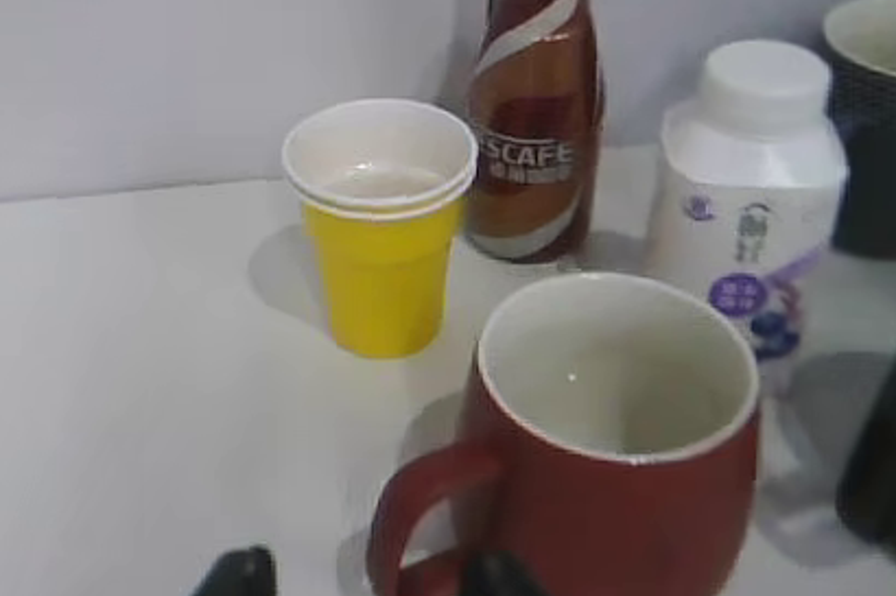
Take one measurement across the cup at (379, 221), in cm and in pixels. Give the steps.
True size ≈ 10.0 cm
Edges: (379, 101), (379, 356)
Size in the image = 356 - 101 = 255 px
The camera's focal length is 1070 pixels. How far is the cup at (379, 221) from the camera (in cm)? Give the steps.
Depth = focal length · true size / size in the image = 1070 · 10.0 / 255 = 42.0 cm
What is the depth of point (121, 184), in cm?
52.8
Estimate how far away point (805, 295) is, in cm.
37.6
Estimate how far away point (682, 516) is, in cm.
28.4
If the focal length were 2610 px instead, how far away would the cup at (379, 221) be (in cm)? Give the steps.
Depth = focal length · true size / size in the image = 2610 · 10.0 / 255 = 102.4 cm
